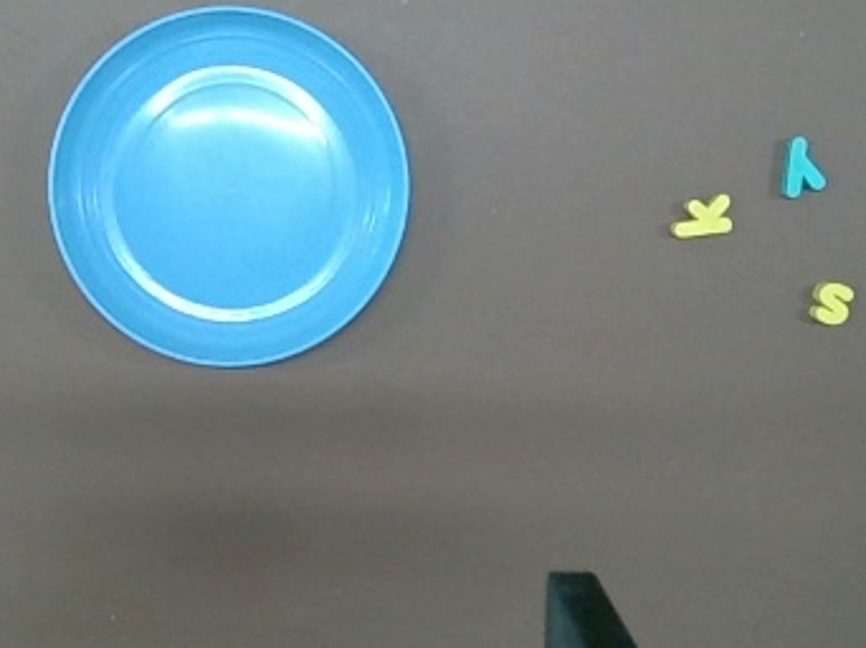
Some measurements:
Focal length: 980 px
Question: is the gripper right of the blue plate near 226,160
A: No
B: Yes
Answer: B

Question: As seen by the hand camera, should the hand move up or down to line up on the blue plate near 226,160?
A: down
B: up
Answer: B

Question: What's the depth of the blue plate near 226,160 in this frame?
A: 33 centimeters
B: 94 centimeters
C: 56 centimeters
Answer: C

